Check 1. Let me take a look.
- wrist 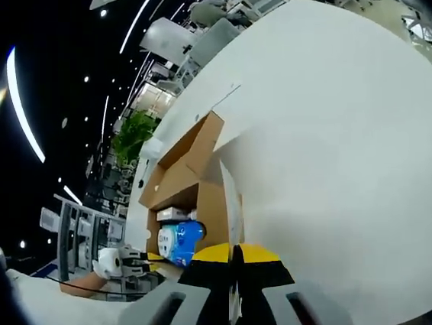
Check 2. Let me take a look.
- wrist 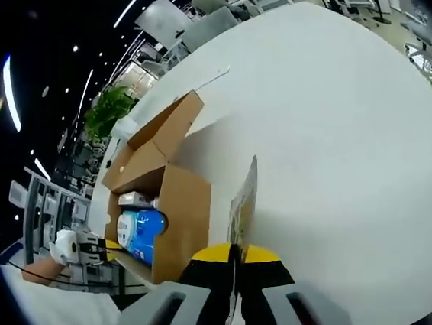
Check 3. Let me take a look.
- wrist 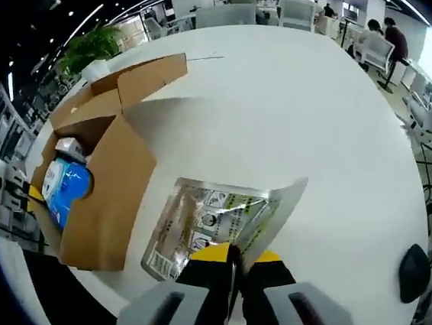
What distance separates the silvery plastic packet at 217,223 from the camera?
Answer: It's 15.1 cm away.
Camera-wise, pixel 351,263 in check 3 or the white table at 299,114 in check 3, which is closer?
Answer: Pixel 351,263 in check 3 is closest.
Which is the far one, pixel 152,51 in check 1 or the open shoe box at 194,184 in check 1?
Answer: pixel 152,51 in check 1
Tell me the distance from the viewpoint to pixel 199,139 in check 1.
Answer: Roughly 26.4 cm.
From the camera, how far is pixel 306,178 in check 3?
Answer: 16.0 cm or so.
